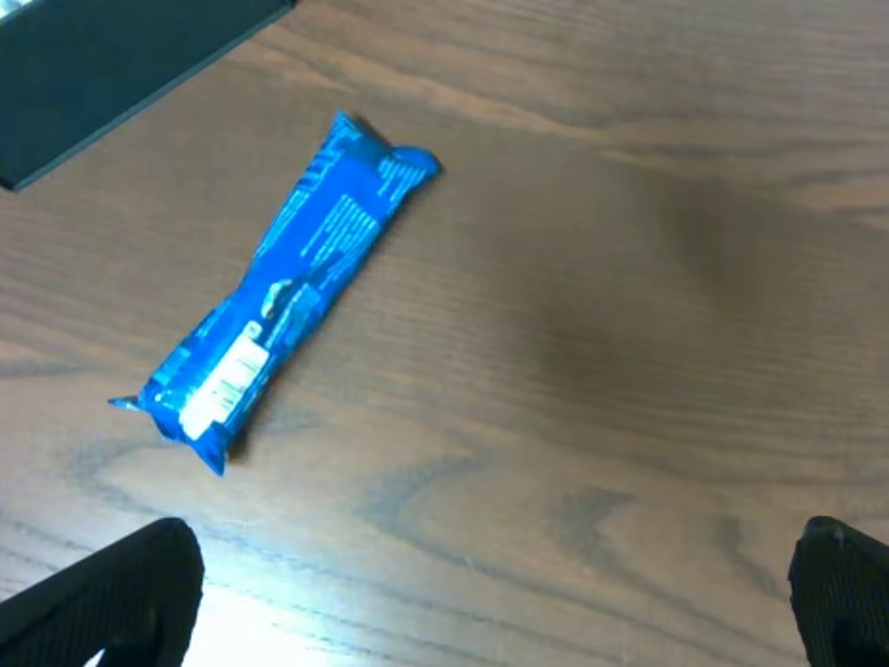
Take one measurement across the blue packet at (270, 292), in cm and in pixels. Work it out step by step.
True size ≈ 16.8 cm
Endpoints: (166, 437), (381, 139)
Apparent size = √((381 - 166)² + (437 - 139)²) = 367 px
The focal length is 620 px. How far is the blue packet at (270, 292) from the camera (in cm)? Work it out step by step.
Depth = focal length · true size / apparent size = 620 · 16.8 / 367 = 28.4 cm
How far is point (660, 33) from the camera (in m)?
0.374
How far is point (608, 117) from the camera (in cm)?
35.7
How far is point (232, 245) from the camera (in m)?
0.319
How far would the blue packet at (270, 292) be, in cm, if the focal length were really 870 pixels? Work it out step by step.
Depth = focal length · true size / apparent size = 870 · 16.8 / 367 = 39.8 cm
